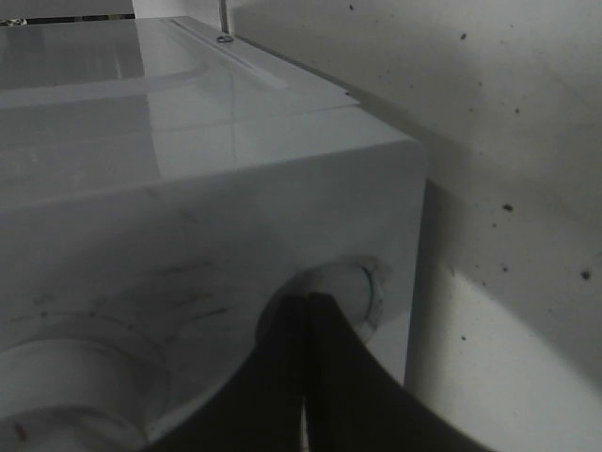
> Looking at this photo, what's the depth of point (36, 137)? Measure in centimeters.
11 cm.
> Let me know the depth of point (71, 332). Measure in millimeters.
94 mm.
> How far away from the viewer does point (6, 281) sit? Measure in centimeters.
9 cm.
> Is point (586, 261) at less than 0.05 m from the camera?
No.
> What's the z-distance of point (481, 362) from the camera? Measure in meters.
0.14 m.
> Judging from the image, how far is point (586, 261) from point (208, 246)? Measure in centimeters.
8 cm.
